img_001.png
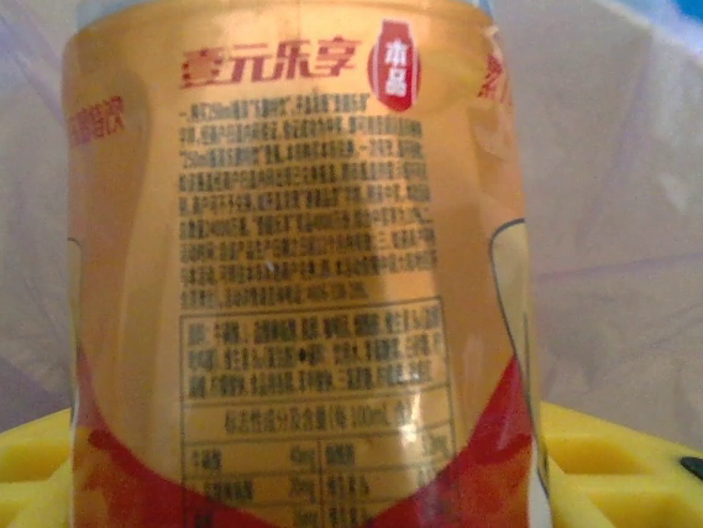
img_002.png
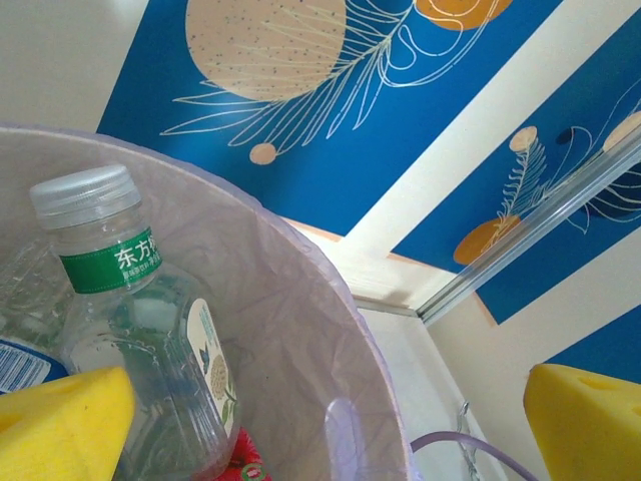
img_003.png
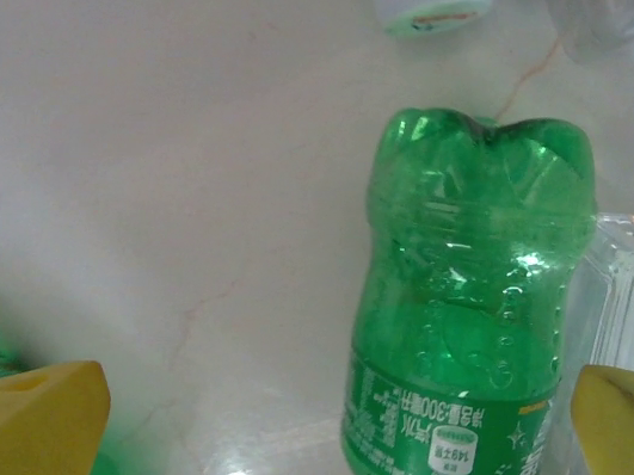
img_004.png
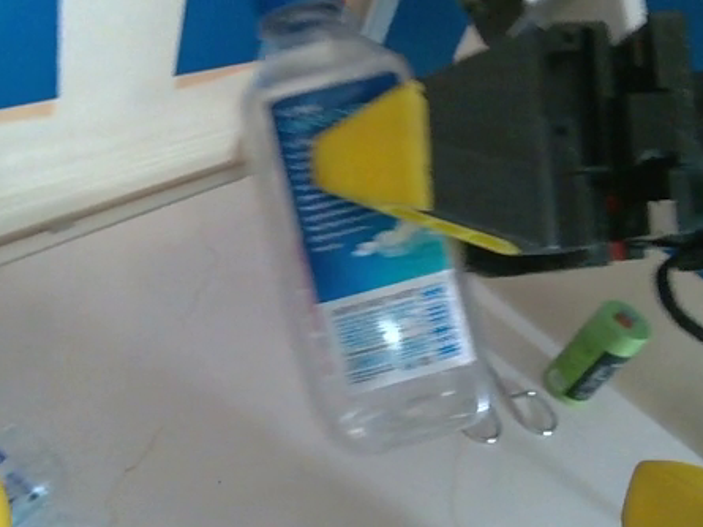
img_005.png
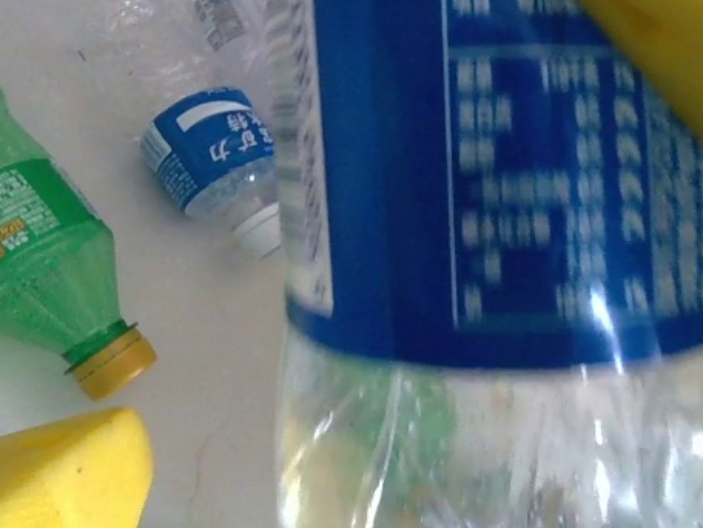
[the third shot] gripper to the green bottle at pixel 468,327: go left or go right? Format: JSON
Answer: {"result": "right"}
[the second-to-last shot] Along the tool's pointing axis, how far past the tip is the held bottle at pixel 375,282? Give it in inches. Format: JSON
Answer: {"result_in": 3.8}
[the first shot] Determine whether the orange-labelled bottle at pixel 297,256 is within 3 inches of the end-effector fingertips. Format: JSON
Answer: {"result": true}
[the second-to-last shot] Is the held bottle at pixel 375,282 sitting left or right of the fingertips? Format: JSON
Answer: {"result": "right"}
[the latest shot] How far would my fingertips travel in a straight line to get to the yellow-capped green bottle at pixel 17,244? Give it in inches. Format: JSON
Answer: {"result_in": 7.9}
